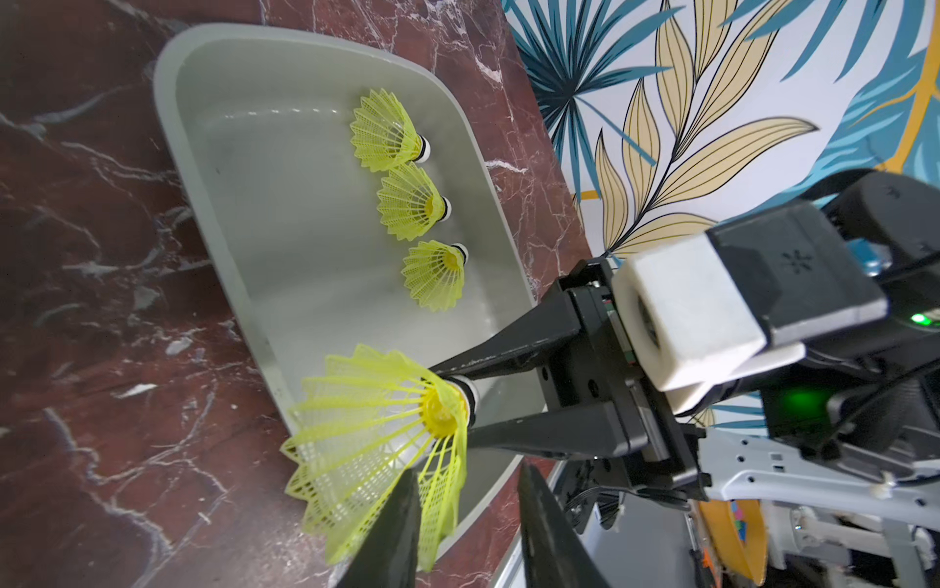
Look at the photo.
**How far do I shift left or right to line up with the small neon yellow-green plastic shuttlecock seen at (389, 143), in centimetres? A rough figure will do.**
8 cm left

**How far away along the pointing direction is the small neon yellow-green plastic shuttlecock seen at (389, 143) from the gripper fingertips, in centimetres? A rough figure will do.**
Approximately 29 cm

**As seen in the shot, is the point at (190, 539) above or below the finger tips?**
Below

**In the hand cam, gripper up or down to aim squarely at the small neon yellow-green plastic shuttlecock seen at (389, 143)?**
Up

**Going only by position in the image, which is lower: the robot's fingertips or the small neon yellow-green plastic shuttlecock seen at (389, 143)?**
The robot's fingertips

